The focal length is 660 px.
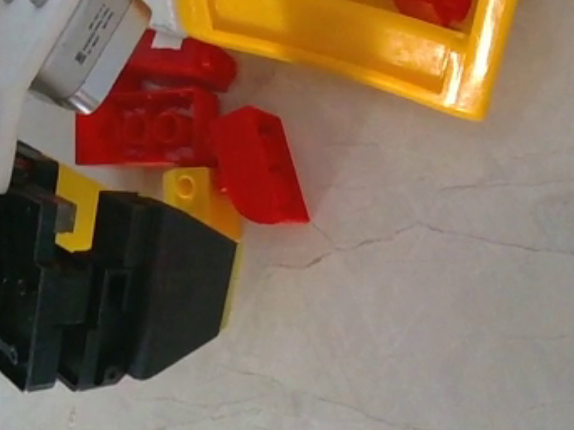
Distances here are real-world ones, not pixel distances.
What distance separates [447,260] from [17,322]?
0.524ft

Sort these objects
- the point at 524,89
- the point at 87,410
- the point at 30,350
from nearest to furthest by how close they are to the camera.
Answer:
1. the point at 30,350
2. the point at 524,89
3. the point at 87,410

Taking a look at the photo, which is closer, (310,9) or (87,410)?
(310,9)

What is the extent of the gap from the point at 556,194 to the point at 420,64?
0.073m

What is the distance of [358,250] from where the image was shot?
0.899ft

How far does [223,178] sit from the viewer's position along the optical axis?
0.263 m

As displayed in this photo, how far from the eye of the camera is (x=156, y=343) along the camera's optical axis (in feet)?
0.696

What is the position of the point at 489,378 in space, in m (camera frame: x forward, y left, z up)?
(0.253, -0.079, -0.064)

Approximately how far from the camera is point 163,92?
0.285m

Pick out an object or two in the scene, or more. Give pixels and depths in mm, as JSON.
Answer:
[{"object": "yellow bin", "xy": [323, 25], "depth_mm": 232}]

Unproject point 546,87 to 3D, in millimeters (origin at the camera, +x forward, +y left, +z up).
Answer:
(248, -94, 46)

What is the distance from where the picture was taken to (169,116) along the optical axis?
284 millimetres

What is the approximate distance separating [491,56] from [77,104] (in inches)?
5.18

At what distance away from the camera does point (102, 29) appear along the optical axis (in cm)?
21.0

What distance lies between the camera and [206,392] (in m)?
0.300

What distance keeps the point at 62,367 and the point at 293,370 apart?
0.111 metres

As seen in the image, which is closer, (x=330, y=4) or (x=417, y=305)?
(x=330, y=4)

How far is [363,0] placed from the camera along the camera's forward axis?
0.883 ft
